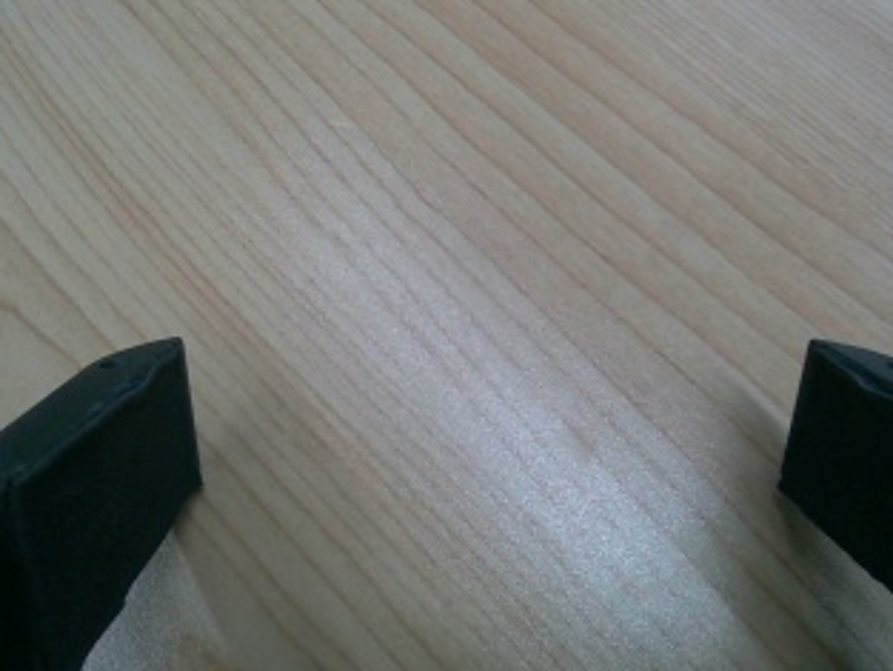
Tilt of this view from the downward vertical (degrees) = 26
